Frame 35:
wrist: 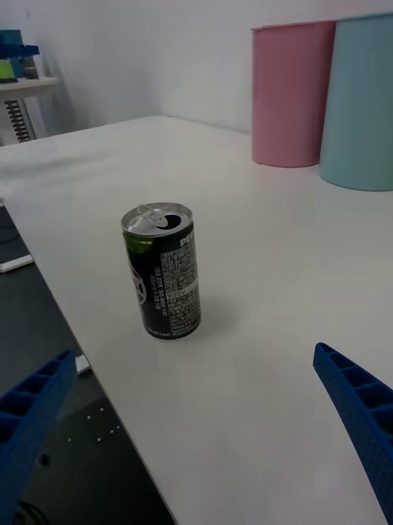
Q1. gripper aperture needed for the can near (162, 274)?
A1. Approximately 5.0 centimeters.

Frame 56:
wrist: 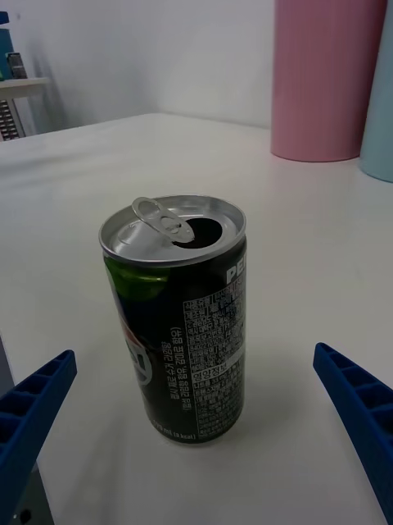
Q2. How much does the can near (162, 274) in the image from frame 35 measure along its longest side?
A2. Estimated 11.2 centimeters.

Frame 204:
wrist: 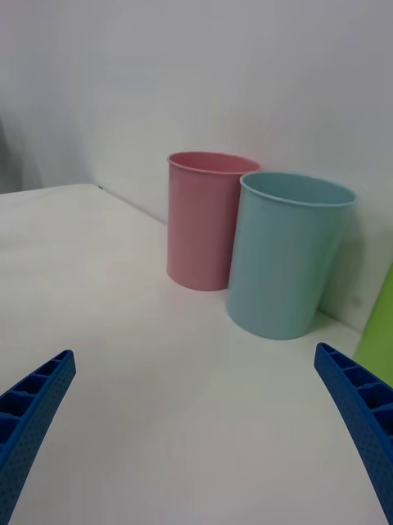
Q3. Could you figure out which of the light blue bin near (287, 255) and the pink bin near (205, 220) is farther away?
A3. The pink bin is further.

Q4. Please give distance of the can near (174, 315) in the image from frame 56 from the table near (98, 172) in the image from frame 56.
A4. Just about 48.7 centimeters.

